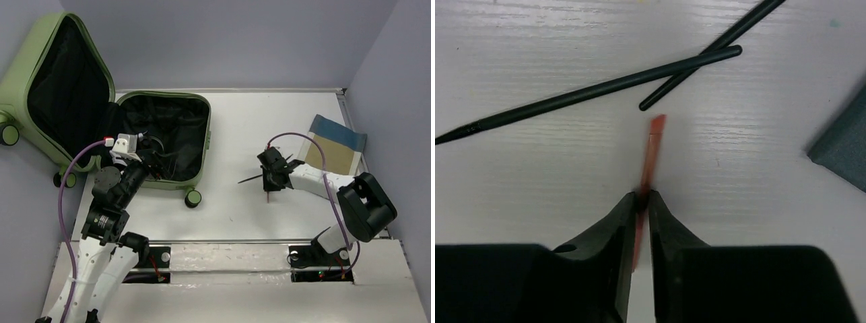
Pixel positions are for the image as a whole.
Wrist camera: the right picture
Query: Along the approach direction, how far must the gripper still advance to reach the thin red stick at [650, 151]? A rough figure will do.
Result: 0.01 m
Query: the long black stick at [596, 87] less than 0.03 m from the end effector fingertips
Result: No
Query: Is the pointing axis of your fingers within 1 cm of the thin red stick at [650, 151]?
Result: No
